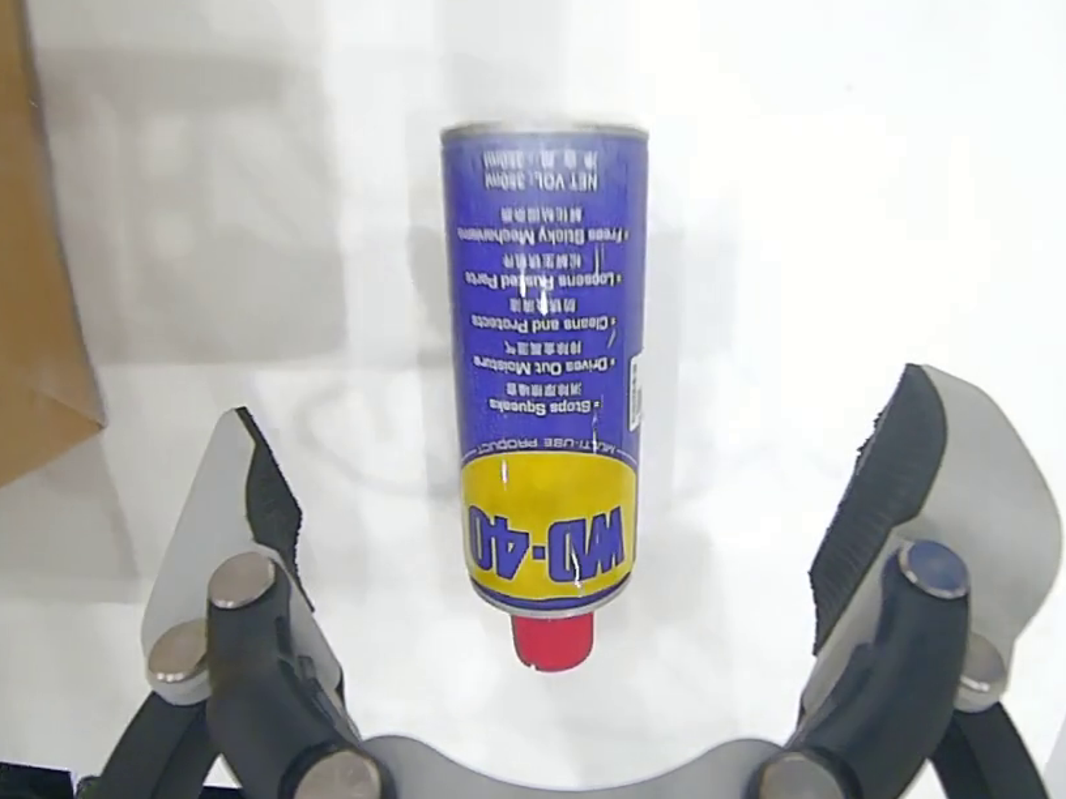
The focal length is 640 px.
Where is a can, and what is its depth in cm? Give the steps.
Pixel: (541, 389)
Endpoints: (456, 398), (640, 398)
Apparent size = 640 − 456 = 184 px
Real size ≈ 6.1 cm
Distance from the camera = focal length × real size / apparent size = 640 × 6.1 / 184 = 21.2 cm
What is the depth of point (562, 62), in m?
0.226
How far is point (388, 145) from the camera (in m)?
0.233
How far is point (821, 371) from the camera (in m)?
0.258
